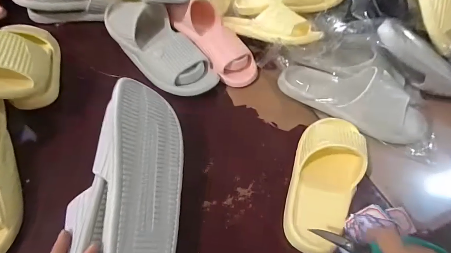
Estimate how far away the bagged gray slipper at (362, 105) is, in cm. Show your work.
Opposite edges: (288, 65), (427, 133)
Physical size parallel to the image plane ≈ 29.8 cm
Apparent size = √((427 − 288)² + (133 − 65)²) = 155 px
Focal length ≈ 260 px
Distance = focal length × physical size / apparent size = 260 × 29.8 / 155 = 50.0 cm
